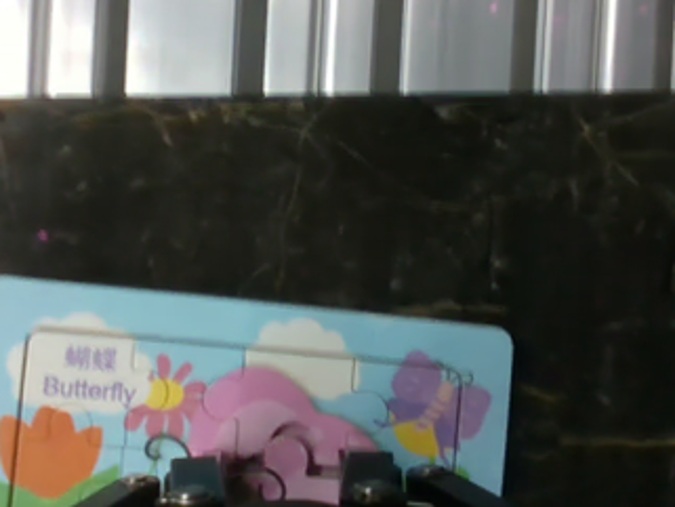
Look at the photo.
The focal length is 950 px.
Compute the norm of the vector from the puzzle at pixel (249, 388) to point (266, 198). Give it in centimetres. 5.3 cm
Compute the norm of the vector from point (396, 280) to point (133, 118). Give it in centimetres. 8.8 cm
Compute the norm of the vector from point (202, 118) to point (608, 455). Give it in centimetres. 14.9 cm
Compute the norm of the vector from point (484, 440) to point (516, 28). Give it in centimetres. 11.7 cm
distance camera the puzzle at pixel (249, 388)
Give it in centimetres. 26.6 cm
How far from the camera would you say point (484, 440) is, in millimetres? 269 mm
